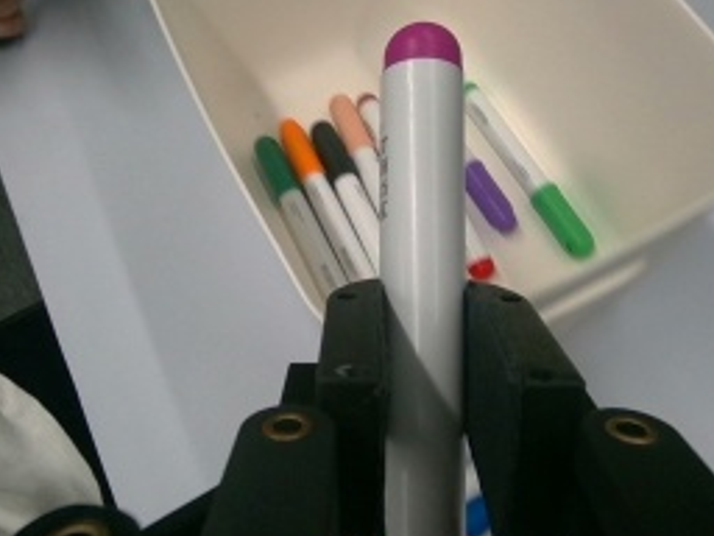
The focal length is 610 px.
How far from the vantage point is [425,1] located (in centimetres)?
40.0

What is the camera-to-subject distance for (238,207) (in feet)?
1.255

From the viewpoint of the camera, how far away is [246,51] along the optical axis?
15.13 inches

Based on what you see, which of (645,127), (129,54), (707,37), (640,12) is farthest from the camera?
(129,54)

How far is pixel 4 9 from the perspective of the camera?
41.6 cm

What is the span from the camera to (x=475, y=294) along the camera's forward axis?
10.3 centimetres

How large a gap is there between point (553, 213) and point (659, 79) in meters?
0.095

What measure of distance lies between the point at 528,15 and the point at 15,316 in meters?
0.504

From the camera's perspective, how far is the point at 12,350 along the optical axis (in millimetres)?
500

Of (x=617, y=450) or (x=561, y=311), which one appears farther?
(x=561, y=311)

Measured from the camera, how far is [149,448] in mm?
326

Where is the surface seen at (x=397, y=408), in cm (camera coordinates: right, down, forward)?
(0.7, 2.3, 9.8)

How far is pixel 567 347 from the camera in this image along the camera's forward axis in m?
0.330

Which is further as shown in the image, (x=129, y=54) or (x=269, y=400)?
(x=129, y=54)

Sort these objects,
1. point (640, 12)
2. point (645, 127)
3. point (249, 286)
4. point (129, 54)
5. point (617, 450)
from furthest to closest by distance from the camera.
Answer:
point (129, 54)
point (249, 286)
point (645, 127)
point (640, 12)
point (617, 450)

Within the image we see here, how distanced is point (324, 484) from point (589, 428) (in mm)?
32

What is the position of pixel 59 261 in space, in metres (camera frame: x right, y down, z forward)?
(-0.184, -0.004, 0.376)

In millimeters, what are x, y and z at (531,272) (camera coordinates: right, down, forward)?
(98, 3, 341)

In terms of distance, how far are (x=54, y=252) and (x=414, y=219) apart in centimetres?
34.0

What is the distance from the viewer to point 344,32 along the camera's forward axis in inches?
15.85

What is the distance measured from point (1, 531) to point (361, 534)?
0.406 meters

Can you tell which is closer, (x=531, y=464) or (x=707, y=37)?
(x=531, y=464)

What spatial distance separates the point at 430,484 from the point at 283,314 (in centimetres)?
26.3
